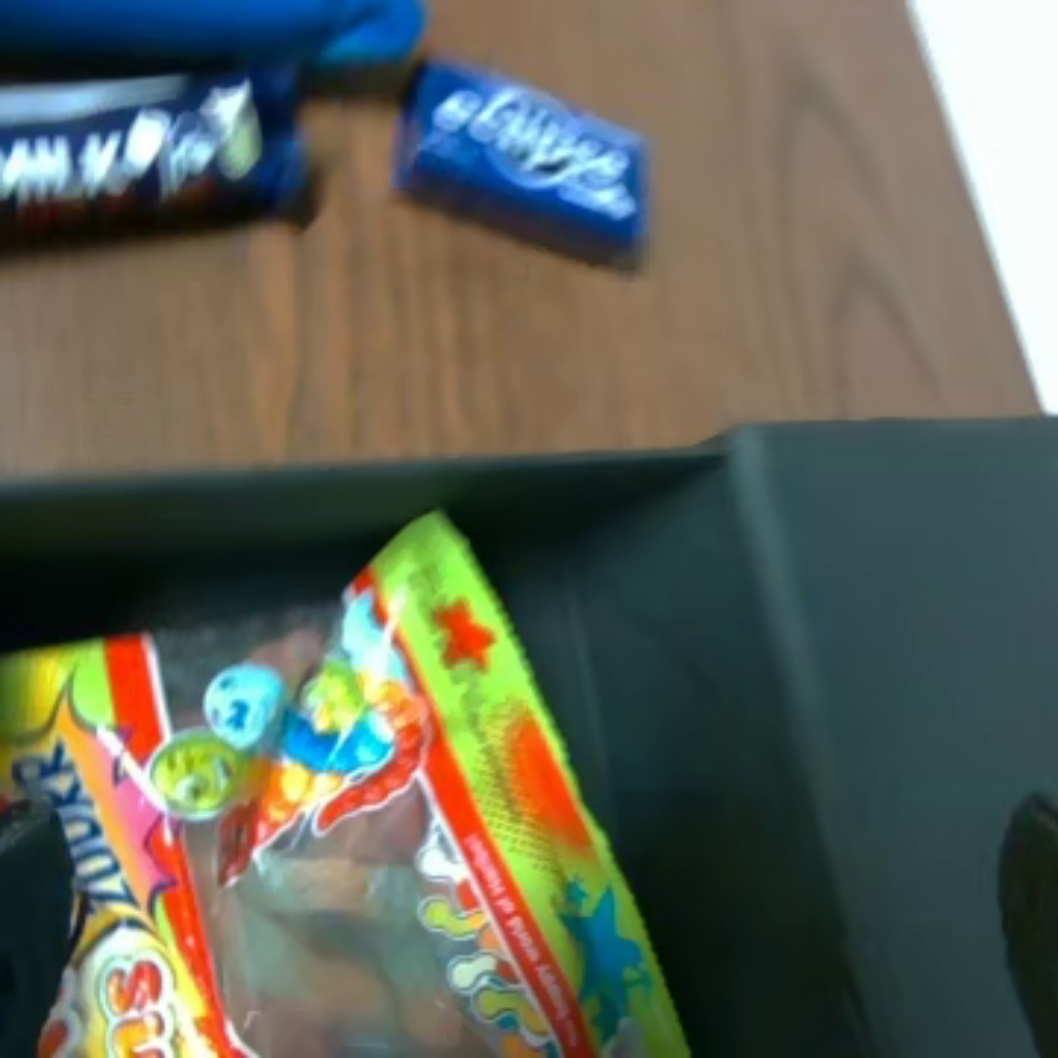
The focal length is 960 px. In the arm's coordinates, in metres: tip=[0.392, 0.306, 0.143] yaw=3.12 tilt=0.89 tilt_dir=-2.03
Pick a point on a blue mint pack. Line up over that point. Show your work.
Blue mint pack: pixel (512, 160)
Going straight down, the gripper lands at: (243, 872)
Gap right in the image ≈ 0.055 m
Gap up in the image ≈ 0.198 m
Image right, in the arm's axes = (cos(yaw), sin(yaw)) = (cos(3.12), sin(3.12)) = (-1.000, 0.022)
Image up, in the arm's axes = (-sin(yaw), cos(yaw)) = (-0.022, -1.000)
Move = gap right * image right + gap up * image up = 0.055 * (-1.000, 0.022) + 0.198 * (-0.022, -1.000) = (-0.059, -0.197) m
New position = tip + move = (0.392, 0.306) + (-0.059, -0.197) = (0.333, 0.109) m
Length of the move = sqrt((-0.059)^2 + (-0.197)^2) = 0.206 m
Lined up already (within 0.02 m)? 0.206 >= 0.02, so no
